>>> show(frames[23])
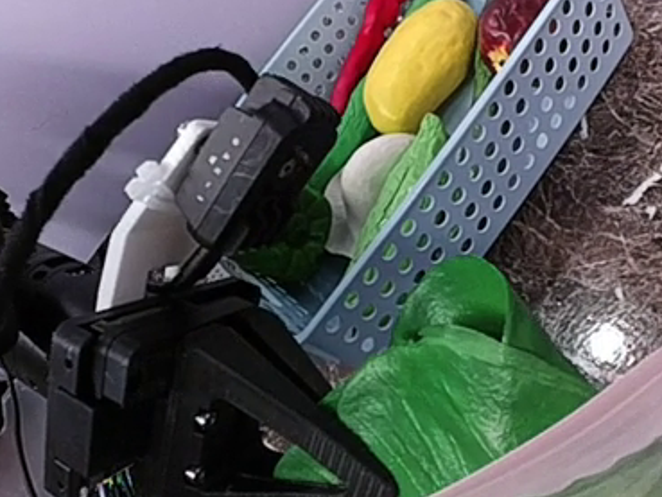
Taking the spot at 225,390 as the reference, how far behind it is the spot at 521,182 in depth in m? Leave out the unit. 0.154
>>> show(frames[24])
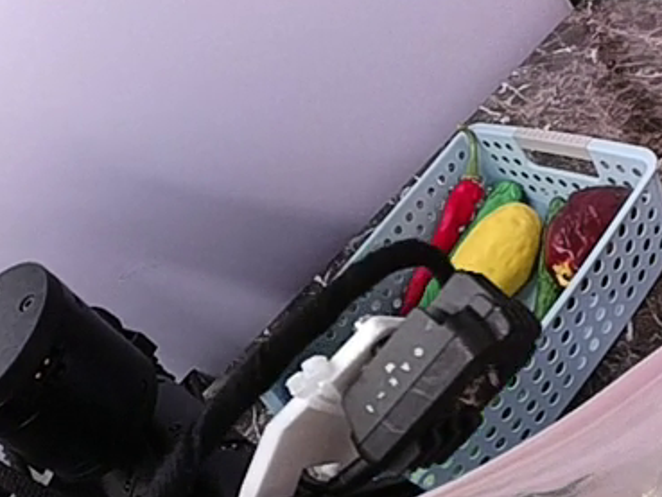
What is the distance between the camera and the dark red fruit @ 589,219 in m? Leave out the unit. 0.377
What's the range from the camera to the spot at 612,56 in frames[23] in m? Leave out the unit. 0.335
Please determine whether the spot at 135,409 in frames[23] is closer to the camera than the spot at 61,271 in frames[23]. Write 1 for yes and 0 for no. 1
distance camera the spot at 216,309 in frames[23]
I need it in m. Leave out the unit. 0.205
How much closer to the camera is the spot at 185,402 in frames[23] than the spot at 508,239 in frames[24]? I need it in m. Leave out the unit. 0.269
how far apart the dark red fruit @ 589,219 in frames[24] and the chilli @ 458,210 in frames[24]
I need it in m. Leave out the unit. 0.148
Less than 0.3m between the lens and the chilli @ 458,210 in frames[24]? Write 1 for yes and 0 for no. 0
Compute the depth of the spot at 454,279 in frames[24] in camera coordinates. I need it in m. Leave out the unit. 0.148
